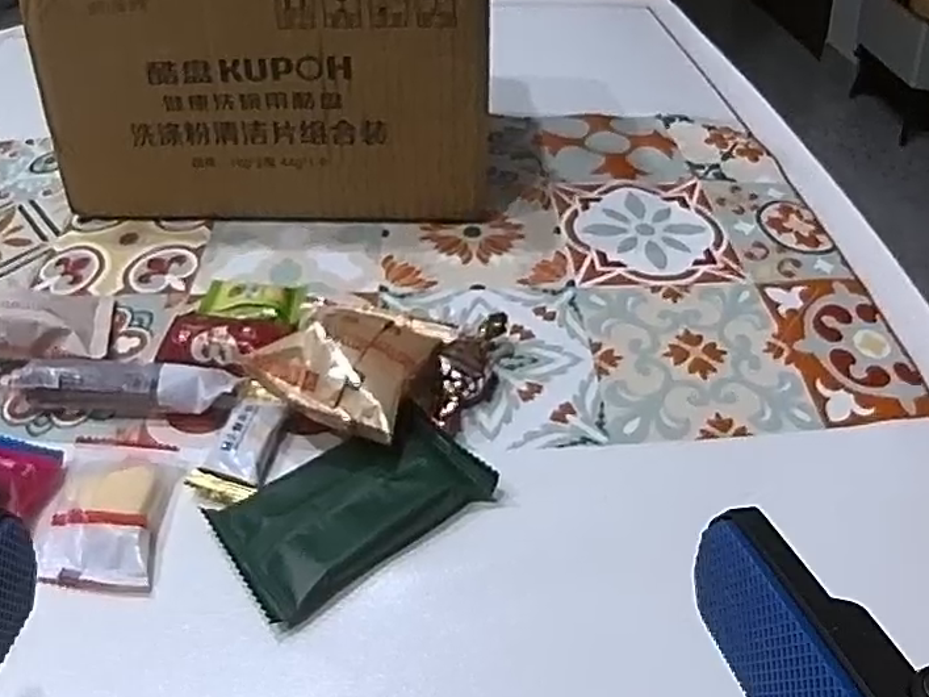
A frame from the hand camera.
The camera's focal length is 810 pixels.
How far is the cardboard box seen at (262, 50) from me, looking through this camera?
0.371 m
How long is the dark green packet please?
0.086 m
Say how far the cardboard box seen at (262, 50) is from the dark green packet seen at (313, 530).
0.223 m
